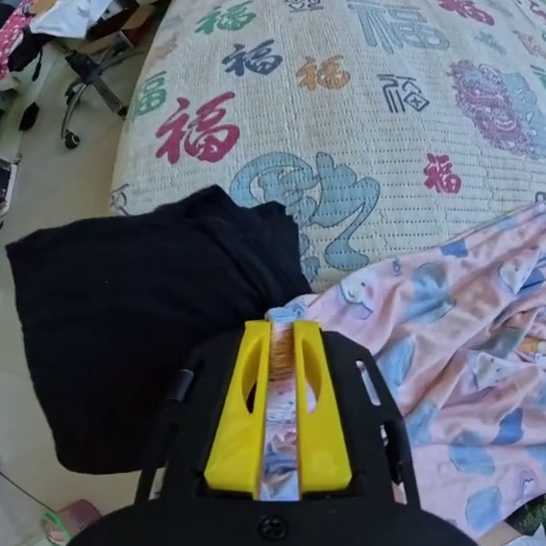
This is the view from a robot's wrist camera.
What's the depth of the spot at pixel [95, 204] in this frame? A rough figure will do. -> 92 cm
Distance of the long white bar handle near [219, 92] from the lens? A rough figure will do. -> No long white bar handle in view
